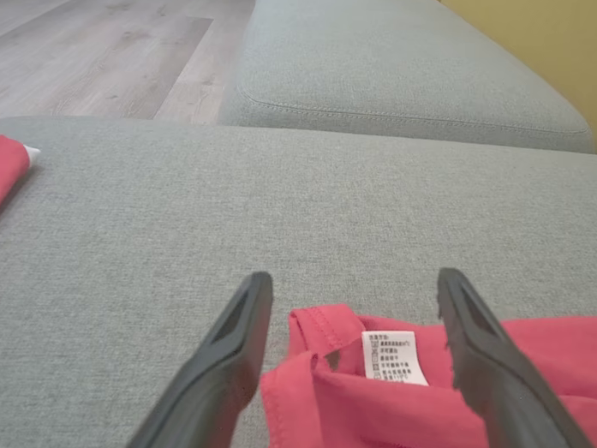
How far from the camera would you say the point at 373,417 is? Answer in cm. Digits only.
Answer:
14.0
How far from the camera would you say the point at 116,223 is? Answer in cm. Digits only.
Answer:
26.5
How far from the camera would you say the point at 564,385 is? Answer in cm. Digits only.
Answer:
16.9
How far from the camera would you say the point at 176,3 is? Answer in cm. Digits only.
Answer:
245.6
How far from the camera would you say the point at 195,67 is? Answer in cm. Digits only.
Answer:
165.1
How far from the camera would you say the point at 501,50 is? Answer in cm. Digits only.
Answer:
81.7
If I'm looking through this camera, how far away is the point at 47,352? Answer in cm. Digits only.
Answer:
19.2
